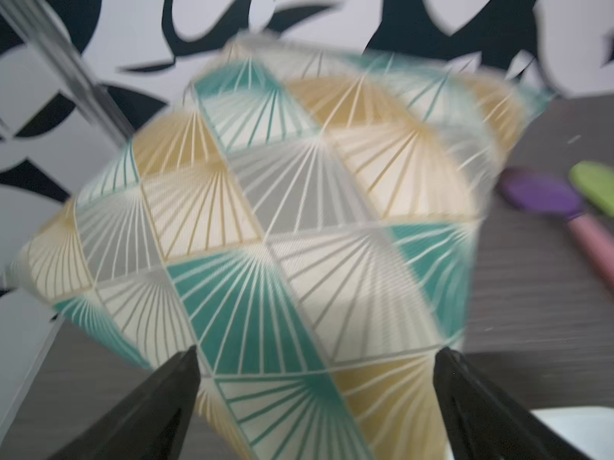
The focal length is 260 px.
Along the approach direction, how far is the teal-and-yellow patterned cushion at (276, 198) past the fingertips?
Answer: about 77 mm
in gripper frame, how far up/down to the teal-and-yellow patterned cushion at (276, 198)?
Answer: 33 mm up
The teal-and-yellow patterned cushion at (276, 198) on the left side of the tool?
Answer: yes
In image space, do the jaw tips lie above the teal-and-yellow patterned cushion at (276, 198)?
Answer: no
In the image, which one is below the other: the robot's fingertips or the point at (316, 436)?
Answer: the point at (316, 436)
